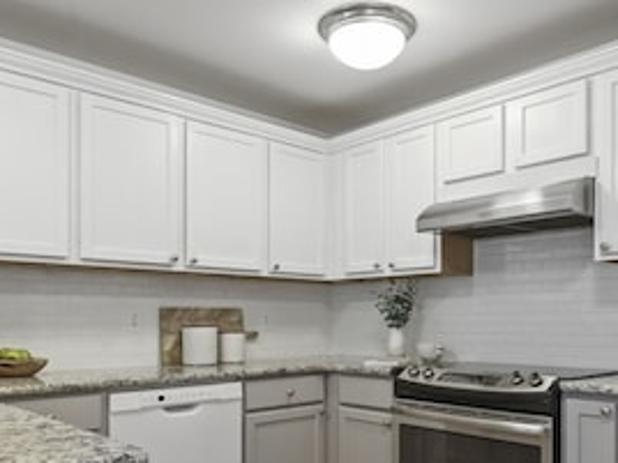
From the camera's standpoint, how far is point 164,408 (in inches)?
103

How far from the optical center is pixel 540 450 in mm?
2191

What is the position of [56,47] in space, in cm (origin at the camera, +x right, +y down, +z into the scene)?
(-120, -85, 315)

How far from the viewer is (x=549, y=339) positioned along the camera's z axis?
295 cm

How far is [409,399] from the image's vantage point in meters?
2.70

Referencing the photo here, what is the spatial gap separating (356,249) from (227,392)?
1.20 metres

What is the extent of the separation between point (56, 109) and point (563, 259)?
2467 mm

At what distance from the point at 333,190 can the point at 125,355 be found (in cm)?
156

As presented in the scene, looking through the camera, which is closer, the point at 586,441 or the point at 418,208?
the point at 586,441

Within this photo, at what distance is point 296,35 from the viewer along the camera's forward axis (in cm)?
300

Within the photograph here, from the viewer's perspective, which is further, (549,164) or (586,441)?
(549,164)

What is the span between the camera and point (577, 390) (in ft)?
7.11

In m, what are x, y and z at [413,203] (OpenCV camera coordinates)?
(0.57, -0.13, 3.31)

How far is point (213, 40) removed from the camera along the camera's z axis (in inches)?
121

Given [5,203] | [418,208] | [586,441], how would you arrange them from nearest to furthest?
1. [586,441]
2. [5,203]
3. [418,208]

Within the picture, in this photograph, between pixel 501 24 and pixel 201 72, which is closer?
pixel 501 24

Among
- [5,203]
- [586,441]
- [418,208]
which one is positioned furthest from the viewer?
[418,208]

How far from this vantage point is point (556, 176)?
2.72 meters

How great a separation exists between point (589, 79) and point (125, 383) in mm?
2366

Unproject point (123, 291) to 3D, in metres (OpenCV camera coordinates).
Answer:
(-0.98, 0.34, 3.27)

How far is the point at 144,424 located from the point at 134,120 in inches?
57.0

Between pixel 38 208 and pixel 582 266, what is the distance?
2517mm

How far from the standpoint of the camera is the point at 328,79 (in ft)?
11.5
